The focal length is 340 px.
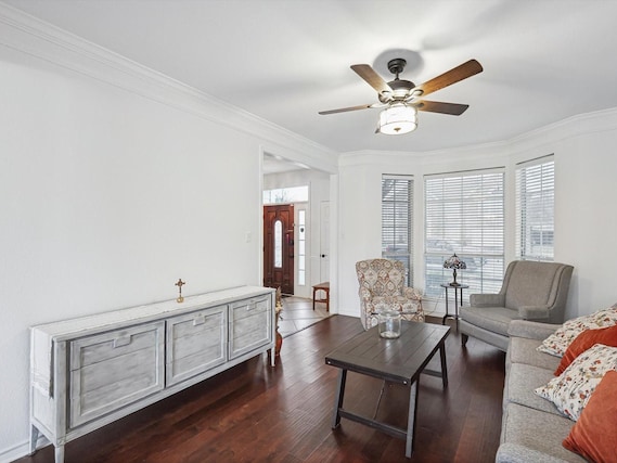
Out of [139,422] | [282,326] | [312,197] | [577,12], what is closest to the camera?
[577,12]

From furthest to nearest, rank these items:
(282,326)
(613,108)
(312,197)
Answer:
(312,197) > (282,326) > (613,108)

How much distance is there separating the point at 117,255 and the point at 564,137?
4.92m

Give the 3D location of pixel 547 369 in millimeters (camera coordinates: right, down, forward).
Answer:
(1614, 930, 2216)

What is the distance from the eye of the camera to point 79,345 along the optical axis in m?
2.05

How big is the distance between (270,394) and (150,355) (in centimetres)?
106

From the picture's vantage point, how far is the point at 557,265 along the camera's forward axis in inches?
147

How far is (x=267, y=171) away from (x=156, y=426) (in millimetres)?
5455

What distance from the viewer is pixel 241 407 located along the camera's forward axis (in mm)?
2690

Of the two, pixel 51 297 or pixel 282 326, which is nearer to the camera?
pixel 51 297

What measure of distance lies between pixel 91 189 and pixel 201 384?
1895mm

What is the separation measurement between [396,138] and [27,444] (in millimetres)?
4778

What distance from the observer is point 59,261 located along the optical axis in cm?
233

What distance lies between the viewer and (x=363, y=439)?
223cm

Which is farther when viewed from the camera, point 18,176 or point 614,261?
point 614,261

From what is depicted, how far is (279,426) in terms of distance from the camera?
241 centimetres

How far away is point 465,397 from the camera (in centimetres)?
278

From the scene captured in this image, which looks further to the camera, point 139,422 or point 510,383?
point 139,422

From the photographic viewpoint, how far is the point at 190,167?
127 inches

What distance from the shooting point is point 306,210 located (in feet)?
22.7

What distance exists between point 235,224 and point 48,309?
1.79 meters

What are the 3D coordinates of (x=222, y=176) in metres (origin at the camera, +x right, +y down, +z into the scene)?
(-0.89, -0.58, 3.55)

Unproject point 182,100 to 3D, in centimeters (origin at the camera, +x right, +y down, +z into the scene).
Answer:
(-115, -120, 312)
